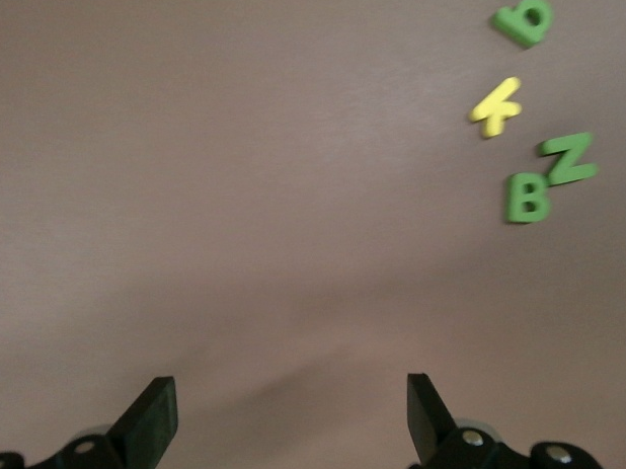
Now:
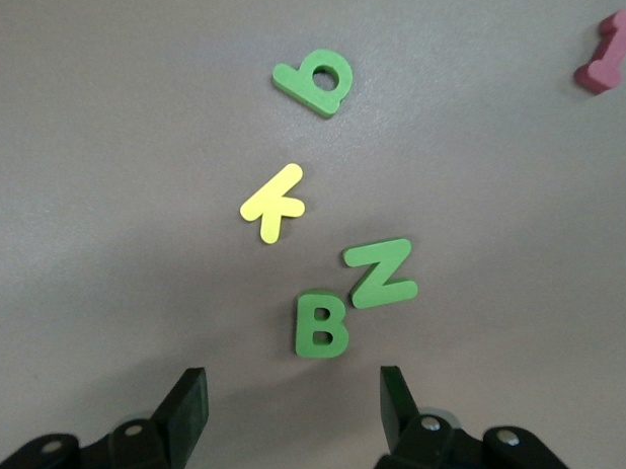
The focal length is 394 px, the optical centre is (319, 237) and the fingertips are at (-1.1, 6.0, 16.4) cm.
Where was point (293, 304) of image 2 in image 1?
[506, 181]
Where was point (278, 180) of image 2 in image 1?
[500, 89]
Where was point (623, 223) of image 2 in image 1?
out of view
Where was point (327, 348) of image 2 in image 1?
[533, 214]
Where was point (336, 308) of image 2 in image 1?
[541, 183]
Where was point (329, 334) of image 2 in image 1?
[535, 203]
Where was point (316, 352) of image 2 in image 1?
[525, 217]
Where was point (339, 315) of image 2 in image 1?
[543, 188]
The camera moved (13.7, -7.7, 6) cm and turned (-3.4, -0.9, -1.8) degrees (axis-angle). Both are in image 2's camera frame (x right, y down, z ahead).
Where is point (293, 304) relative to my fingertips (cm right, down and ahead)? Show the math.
Match in image 1: (506, 181)
Lens distortion: small
Without the rotation = (506, 181) rotated by (3.4, 0.9, 1.8) degrees = (518, 163)
Parallax in x = 518 - 293 = 225 px
Pixels from centre = 518 - 319 = 199 px
Depth = (focal length · move right - pixels from centre · move ahead) / parallax = (394 · 13.7 - 199 · 6) / 225 = (5397.8 - 1194) / 225 = 4203.8 / 225 = 18.7 cm
Right of the camera = (x - centre x) · depth / focal length = (293 - 319) · 18.7 / 394 = -1.2 cm
Down from the camera = (y - centre y) · depth / focal length = (304 - 237) · 18.7 / 394 = 3.2 cm
Offset = (right, down, depth) - fingertips = (-1.2, 3.2, 18.7) - (-1.1, 6.0, 16.4) = (-0.1, -2.8, 2.3) cm
If I closed now, would that point be between the fingertips? no
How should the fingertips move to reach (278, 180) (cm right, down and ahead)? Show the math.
Match in image 1: (500, 89)
Lens distortion: small
Without the rotation = (500, 89) rotated by (3.4, 0.9, 1.8) degrees = (517, 67)
Parallax in x = 517 - 278 = 239 px
Pixels from centre = 517 - 319 = 198 px
Depth = (focal length · move right - pixels from centre · move ahead) / parallax = (394 · 13.7 - 198 · 6) / 239 = (5397.8 - 1188) / 239 = 4209.8 / 239 = 17.6 cm
Right of the camera = (x - centre x) · depth / focal length = (278 - 319) · 17.6 / 394 = -1.8 cm
Down from the camera = (y - centre y) · depth / focal length = (180 - 237) · 17.6 / 394 = -2.5 cm
Offset = (right, down, depth) - fingertips = (-1.8, -2.5, 17.6) - (-1.1, 6.0, 16.4) = (-0.7, -8.5, 1.2) cm
If I closed now, would that point be between the fingertips? no
